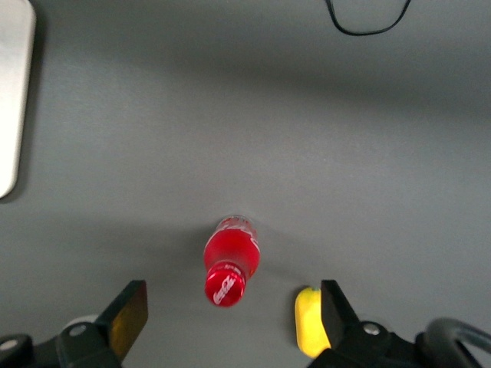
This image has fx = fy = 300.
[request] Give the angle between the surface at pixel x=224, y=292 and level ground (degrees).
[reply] 10 degrees
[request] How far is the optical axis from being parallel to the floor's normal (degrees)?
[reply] 1 degree
